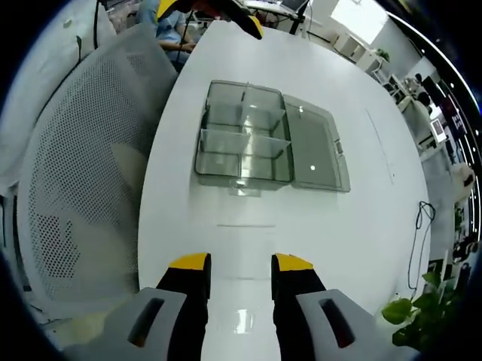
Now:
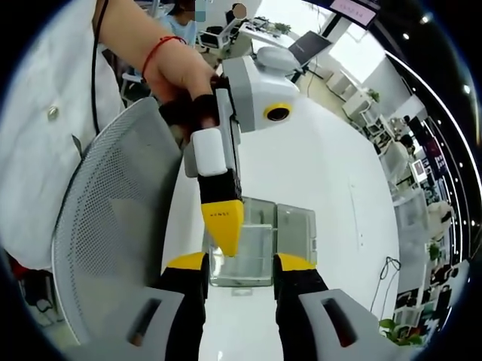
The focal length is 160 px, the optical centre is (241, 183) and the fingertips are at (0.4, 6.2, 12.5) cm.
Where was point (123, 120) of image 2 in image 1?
[118, 38]
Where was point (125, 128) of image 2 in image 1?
[118, 43]
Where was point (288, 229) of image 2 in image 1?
[302, 124]
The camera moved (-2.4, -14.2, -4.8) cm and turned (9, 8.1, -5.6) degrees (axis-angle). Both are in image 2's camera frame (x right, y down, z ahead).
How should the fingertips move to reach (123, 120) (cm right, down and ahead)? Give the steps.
In image 1: (118, 38)
Lens distortion: too large to triangulate
Depth by eye ≈ 16.1 cm
Right of the camera ≈ -16.1 cm
Down from the camera ≈ -8.6 cm
Offset = (right, down, depth) − fingertips = (-16.1, -8.6, 16.1) − (0.4, 6.2, 12.5) = (-16.5, -14.8, 3.6) cm
If I closed now, would that point be between the fingertips? no
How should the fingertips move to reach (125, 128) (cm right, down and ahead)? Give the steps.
In image 1: (118, 43)
Lens distortion: too large to triangulate
Depth by eye ≈ 16.8 cm
Right of the camera ≈ -16.1 cm
Down from the camera ≈ -7.6 cm
Offset = (right, down, depth) − fingertips = (-16.1, -7.6, 16.8) − (0.4, 6.2, 12.5) = (-16.5, -13.8, 4.3) cm
If I closed now, would that point be between the fingertips? no
